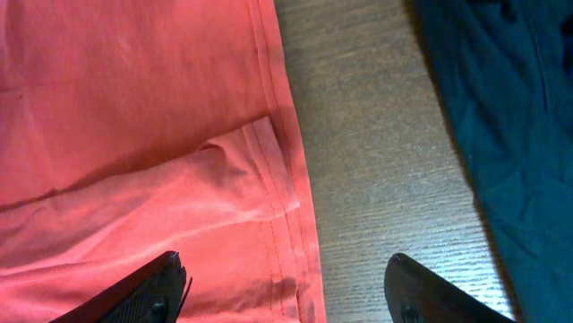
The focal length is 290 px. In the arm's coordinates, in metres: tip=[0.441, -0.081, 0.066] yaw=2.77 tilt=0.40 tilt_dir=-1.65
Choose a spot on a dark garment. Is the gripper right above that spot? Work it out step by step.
Dark garment: at (500, 43)
Where the gripper would land: (299, 216)
Offset right in the picture ≈ 0.094 m
Offset up in the picture ≈ 0.088 m
Picture right, in the arm's axes = (cos(yaw), sin(yaw)) = (cos(2.77), sin(2.77)) = (-0.932, 0.363)
Picture up, in the arm's axes = (-sin(yaw), cos(yaw)) = (-0.363, -0.932)
Move = offset right × picture right + offset up × picture up = 0.094 × (-0.932, 0.363) + 0.088 × (-0.363, -0.932) = (-0.120, -0.048) m
Target = tip + move = (0.441, -0.081) + (-0.120, -0.048) = (0.321, -0.129) m
Length of the move = √((-0.120)² + (-0.048)²) = 0.129 m
Lined up (within 0.02 m)? 0.129 ≥ 0.02, so no
